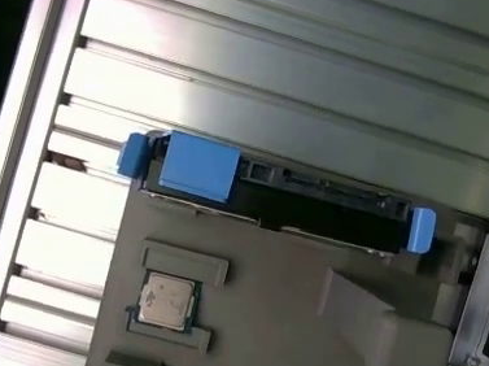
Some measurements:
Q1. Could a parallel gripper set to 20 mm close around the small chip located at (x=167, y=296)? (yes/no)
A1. no

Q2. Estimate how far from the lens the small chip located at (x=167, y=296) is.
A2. 33 cm from the camera.

